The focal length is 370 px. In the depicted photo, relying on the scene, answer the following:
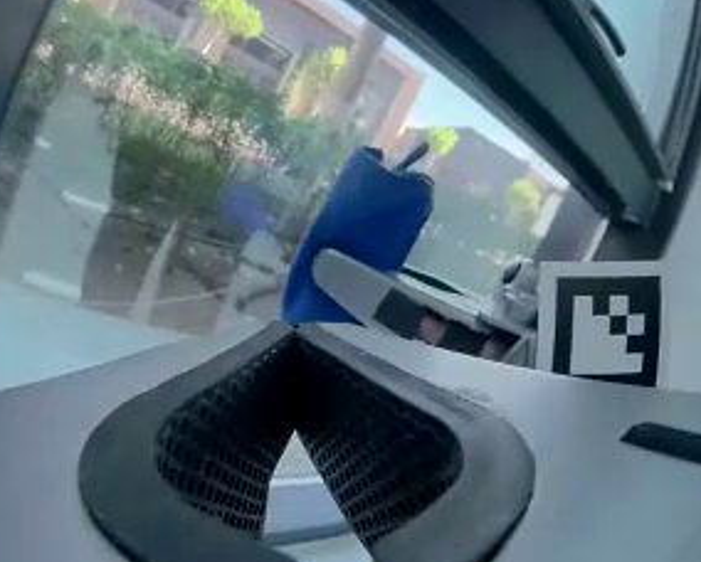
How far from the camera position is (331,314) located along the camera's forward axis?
0.231 meters

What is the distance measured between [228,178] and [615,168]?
49.9cm

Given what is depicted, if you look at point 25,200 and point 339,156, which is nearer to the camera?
point 25,200

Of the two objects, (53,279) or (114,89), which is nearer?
(114,89)

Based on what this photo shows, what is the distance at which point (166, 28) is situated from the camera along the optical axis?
21.1 centimetres

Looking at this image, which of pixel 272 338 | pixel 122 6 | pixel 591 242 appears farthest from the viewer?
pixel 591 242

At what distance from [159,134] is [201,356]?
245 mm

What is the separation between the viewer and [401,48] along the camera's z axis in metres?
0.313

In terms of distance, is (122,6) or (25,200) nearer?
(122,6)

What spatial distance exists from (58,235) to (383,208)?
27.1 centimetres

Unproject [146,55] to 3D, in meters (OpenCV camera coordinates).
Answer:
(-0.153, -0.162, 0.217)

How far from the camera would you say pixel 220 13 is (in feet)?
0.735

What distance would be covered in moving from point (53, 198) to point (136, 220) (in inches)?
2.95

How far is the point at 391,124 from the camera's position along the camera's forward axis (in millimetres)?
366

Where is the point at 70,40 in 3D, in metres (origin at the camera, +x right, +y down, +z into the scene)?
(-0.200, -0.157, 0.179)

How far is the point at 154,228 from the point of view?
308 mm

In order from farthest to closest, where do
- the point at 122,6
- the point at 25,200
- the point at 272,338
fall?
the point at 25,200 > the point at 122,6 > the point at 272,338

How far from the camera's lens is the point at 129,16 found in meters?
0.191

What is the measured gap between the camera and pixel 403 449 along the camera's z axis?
0.274 feet

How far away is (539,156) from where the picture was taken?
50.1 centimetres

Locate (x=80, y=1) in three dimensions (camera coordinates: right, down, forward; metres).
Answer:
(-0.188, -0.181, 0.165)

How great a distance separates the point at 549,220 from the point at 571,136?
280 millimetres

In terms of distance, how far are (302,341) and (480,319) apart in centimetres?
11.4
